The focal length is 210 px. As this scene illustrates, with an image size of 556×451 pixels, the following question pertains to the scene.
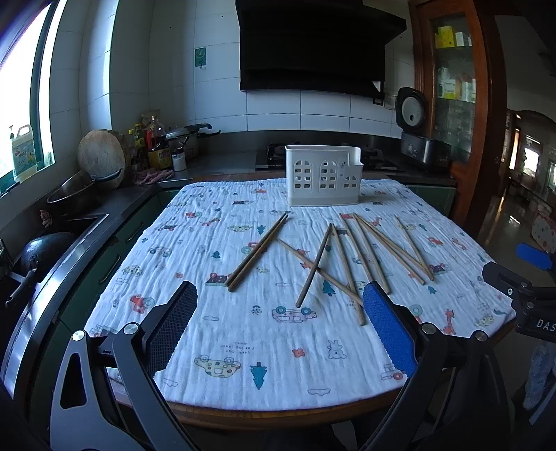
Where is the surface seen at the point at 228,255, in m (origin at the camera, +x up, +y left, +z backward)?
(-0.054, 0.091, -0.363)

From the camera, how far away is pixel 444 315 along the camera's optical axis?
0.722 ft

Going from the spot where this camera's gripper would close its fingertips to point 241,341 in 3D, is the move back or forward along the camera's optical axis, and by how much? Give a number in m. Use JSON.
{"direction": "forward", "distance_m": 0.088}

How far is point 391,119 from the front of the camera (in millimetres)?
1225

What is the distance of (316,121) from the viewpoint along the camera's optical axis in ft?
4.023

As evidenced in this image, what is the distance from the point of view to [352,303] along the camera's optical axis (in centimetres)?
26.5

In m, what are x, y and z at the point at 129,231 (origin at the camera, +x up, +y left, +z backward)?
(-0.027, 0.523, -0.612)

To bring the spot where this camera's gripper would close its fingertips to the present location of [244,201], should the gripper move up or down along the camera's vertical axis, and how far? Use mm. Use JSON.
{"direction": "up", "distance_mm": 96}

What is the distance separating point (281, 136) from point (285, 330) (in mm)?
1207

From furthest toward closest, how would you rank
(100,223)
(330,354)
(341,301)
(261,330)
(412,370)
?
(100,223), (341,301), (261,330), (330,354), (412,370)

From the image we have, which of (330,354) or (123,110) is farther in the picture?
(123,110)

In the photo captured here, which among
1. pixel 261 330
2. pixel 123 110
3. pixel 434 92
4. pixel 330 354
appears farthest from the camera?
pixel 434 92

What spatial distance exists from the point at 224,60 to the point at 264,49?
26.4 cm

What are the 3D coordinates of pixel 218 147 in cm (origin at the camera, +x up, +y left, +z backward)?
(47.8, 38.5, -123.2)

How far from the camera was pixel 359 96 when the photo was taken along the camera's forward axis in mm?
1147

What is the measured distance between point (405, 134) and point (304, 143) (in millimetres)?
639

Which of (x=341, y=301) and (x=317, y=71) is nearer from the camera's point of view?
(x=341, y=301)

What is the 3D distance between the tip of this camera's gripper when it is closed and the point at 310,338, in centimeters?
14.0

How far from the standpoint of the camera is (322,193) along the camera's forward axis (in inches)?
20.34

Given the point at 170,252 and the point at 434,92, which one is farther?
the point at 434,92

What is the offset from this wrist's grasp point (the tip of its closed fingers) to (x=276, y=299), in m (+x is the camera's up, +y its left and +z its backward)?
(-0.067, 0.006, -0.149)

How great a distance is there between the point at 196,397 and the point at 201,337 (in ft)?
0.260

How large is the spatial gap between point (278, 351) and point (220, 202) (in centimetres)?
43.7

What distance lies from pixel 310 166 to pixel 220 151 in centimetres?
94.2

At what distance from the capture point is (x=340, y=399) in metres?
0.153

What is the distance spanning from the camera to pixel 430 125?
1076mm

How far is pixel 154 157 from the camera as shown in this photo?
87.9 centimetres
